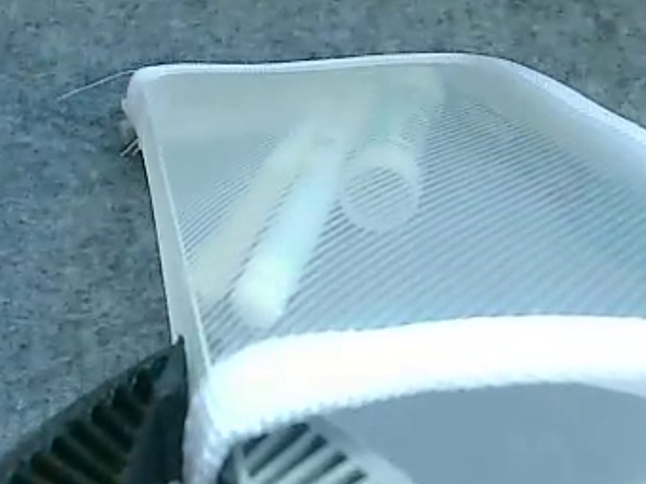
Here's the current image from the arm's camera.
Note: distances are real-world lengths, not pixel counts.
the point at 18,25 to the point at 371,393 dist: 25.9 cm
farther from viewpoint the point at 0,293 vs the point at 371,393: the point at 0,293
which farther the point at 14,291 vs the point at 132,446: the point at 14,291
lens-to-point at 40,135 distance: 29.3 cm
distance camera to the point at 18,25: 30.4 cm
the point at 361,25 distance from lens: 31.3 cm
